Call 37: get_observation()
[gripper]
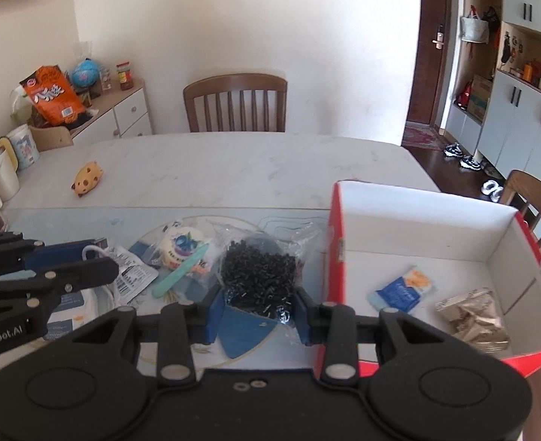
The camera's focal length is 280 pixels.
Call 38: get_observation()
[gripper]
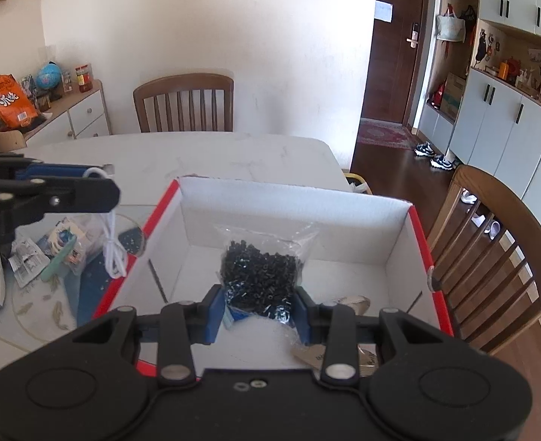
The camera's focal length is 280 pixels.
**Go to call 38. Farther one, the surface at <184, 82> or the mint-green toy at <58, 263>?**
The surface at <184, 82>.

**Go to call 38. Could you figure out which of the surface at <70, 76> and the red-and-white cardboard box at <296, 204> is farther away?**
The surface at <70, 76>.

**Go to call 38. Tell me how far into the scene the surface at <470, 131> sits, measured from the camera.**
Approx. 1764 millimeters.

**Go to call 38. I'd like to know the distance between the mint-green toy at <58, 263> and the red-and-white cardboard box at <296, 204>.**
Approx. 330 millimeters.

